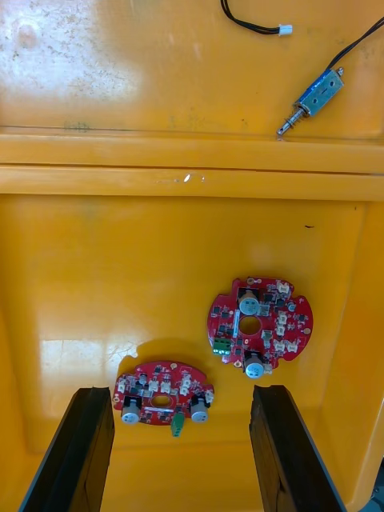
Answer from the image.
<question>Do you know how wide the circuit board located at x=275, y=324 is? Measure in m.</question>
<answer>0.090 m.</answer>
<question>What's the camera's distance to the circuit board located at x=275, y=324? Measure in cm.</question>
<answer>27.3 cm.</answer>
